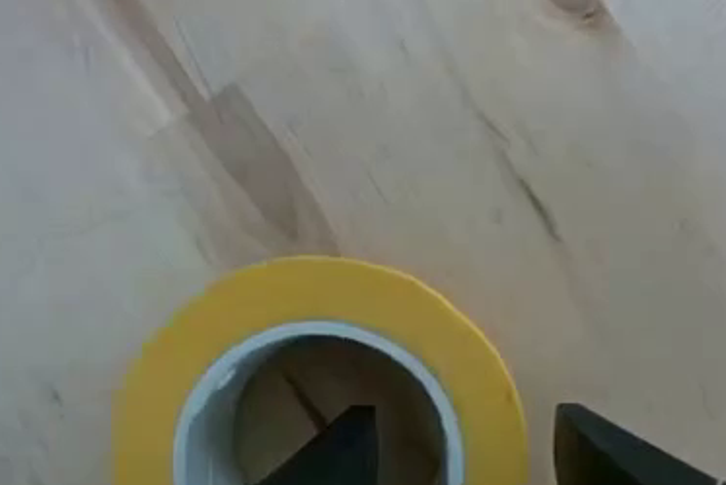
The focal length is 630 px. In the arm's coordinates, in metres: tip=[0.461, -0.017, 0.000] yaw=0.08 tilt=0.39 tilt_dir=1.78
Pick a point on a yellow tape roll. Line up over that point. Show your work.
Yellow tape roll: pixel (481, 433)
Where the gripper would land: (483, 444)
Offset right in the picture ≈ -0.001 m
Offset up in the picture ≈ 0.003 m
Picture right, in the arm's axes = (cos(yaw), sin(yaw)) = (cos(0.08), sin(0.08)) = (0.997, 0.080)
Picture up, in the arm's axes = (-sin(yaw), cos(yaw)) = (-0.080, 0.997)
Move = offset right * picture right + offset up * picture up = -0.001 * (0.997, 0.080) + 0.003 * (-0.080, 0.997) = (-0.001, 0.003) m
New position = tip + move = (0.461, -0.017) + (-0.001, 0.003) = (0.460, -0.014) m
Distance to move = sqrt((-0.001)^2 + 0.003^2) = 0.003 m
Lined up to begin with (within 0.02 m)? 0.003 < 0.02, so yes
